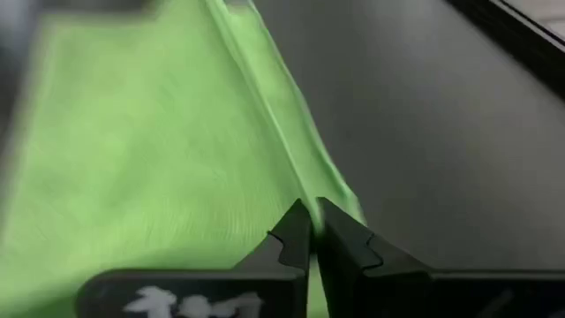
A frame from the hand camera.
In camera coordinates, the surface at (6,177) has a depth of 17.5 cm.
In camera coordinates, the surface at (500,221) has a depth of 17.3 cm.
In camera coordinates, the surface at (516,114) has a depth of 23.0 cm.
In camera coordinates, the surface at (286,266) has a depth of 5.8 cm.
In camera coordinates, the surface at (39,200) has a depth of 16.7 cm.
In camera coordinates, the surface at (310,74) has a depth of 25.3 cm.
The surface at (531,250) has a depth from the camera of 16.2 cm.
